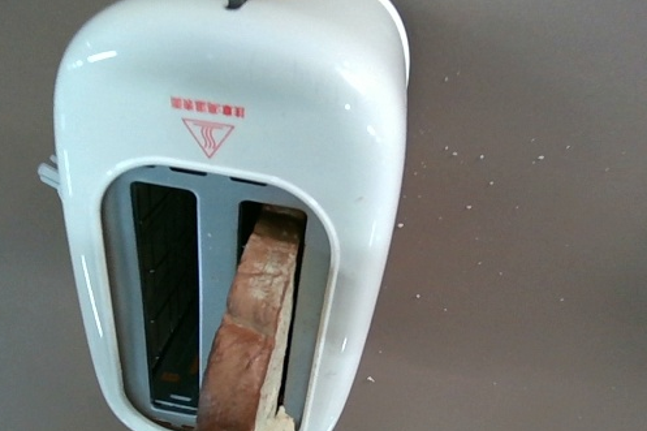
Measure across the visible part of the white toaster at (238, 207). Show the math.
Real size ≈ 12.5 cm
Opposite edges: (59, 193), (393, 220)
Size in the image = √((393 - 59)² + (220 - 193)²) = 335 px
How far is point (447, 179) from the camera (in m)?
0.333
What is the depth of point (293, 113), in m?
0.156
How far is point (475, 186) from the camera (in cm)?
33.3
